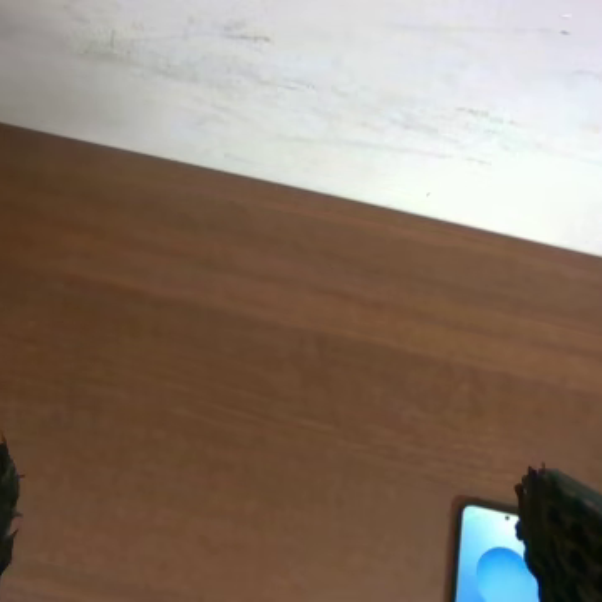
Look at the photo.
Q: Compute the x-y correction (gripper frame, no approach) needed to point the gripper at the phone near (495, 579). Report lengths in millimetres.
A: 169mm to the right; 306mm down
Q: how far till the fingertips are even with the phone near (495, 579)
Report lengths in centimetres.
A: roughly 21.1cm
